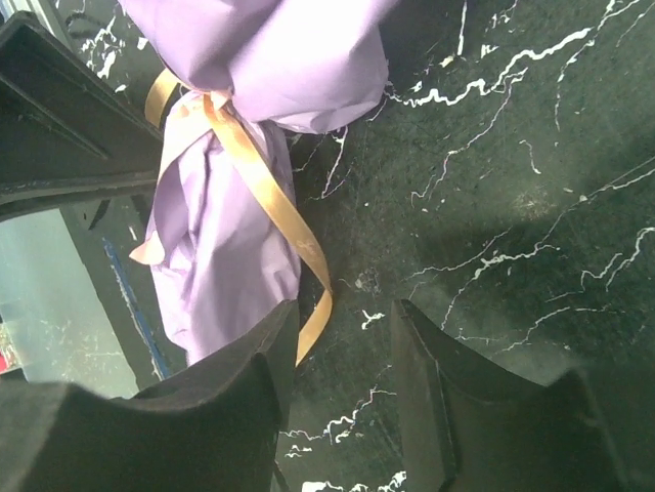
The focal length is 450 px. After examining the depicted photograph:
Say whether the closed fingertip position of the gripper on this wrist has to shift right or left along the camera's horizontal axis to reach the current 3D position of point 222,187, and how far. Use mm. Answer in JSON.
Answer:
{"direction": "left", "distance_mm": 46}

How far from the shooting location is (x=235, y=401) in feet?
0.232

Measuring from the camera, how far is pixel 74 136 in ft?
0.595

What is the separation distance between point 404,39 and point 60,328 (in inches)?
20.55

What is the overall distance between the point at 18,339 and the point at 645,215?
30.94 inches

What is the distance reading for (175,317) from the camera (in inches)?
7.19

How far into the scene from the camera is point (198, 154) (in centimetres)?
17.1

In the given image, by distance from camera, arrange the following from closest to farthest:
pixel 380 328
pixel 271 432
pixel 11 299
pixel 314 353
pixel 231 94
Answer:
pixel 271 432, pixel 231 94, pixel 380 328, pixel 314 353, pixel 11 299

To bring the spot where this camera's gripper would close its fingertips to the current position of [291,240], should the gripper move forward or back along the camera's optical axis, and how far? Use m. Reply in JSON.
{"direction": "forward", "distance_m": 0.031}

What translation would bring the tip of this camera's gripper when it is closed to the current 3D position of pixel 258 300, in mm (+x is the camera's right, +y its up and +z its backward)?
(-35, -3, -44)

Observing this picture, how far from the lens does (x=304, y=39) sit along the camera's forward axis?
0.412 feet

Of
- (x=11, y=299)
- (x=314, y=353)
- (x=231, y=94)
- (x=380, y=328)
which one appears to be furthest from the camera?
(x=11, y=299)

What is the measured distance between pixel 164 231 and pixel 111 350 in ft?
1.025

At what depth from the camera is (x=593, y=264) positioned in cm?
14.2

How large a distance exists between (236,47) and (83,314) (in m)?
0.415

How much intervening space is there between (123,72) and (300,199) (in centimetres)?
18.9

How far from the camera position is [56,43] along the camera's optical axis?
0.171m

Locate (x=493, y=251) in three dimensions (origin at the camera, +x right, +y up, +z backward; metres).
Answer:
(0.063, -0.002, -0.165)

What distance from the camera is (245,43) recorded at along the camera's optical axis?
5.46 inches

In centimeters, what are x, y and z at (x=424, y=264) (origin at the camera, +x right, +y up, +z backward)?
(4.1, -0.8, -18.6)

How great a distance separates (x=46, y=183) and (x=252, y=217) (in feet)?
0.259

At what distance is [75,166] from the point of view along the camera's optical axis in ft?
0.599

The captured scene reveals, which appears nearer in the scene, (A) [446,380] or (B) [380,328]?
(A) [446,380]

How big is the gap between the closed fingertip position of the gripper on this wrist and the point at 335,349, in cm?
8.9

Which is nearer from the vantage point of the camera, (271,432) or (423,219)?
(271,432)

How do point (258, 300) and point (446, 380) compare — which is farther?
point (258, 300)

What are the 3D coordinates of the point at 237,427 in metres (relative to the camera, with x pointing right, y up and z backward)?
(-0.014, -0.029, -0.070)
